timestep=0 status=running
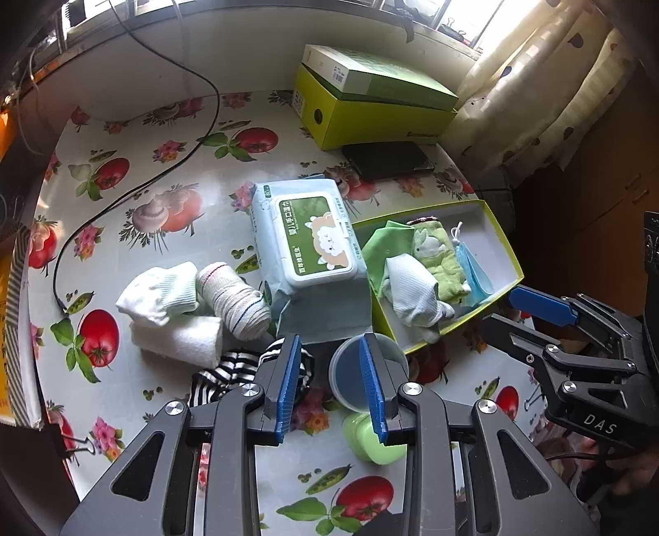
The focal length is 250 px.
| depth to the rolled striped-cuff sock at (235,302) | 8.2 in |
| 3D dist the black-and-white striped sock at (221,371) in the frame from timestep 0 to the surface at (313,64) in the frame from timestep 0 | 16.7 in |
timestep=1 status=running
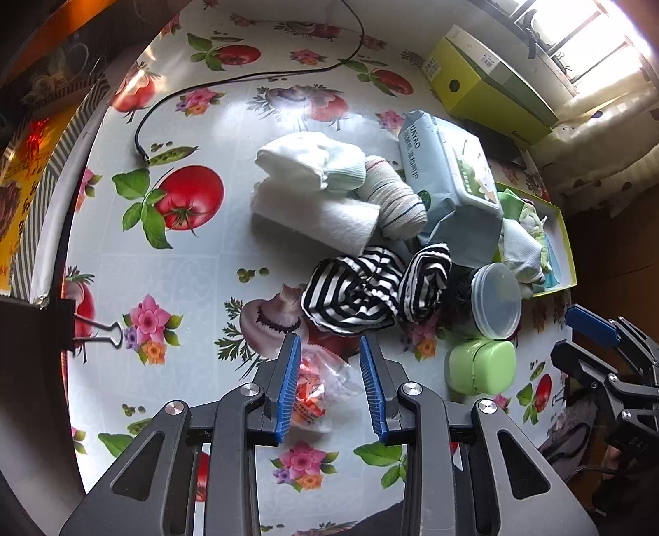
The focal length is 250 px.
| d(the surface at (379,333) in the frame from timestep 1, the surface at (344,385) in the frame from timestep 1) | 2.3 in |
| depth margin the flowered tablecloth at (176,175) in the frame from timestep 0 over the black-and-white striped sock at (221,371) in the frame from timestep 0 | 3.4 in |
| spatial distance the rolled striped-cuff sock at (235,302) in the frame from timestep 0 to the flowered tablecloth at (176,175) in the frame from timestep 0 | 8.8 in |
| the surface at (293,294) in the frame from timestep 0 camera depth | 8.2 in |
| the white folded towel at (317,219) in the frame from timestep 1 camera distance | 7.6 in |
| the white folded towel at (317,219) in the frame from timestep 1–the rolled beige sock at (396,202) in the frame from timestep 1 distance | 2.6 in |
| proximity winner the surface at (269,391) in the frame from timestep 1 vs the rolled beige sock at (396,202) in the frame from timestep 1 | the surface at (269,391) in the frame from timestep 1 |
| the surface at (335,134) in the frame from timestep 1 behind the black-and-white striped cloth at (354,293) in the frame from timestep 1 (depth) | 1.9 in |
